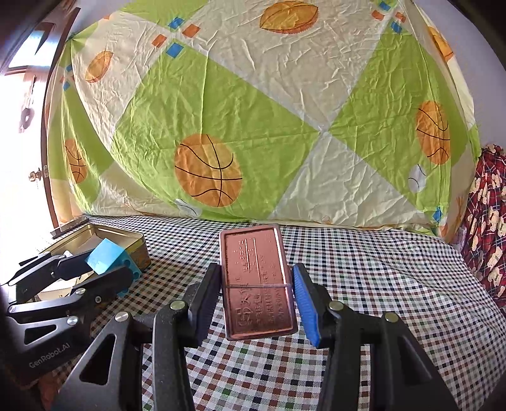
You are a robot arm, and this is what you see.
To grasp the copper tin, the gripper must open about 4 cm.
